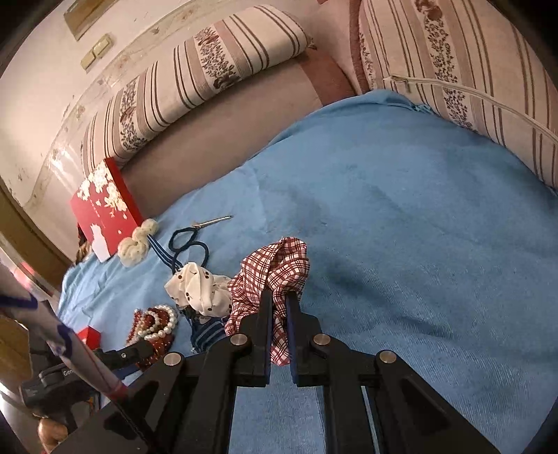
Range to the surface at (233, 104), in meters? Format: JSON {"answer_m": 0.421}
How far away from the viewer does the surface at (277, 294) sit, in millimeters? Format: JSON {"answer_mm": 120}
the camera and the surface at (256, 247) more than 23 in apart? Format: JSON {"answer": false}
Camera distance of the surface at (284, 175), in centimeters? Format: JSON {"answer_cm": 32.2}
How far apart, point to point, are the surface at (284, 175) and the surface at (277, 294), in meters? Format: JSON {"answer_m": 0.241}
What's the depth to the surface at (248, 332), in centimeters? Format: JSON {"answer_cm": 8.6}
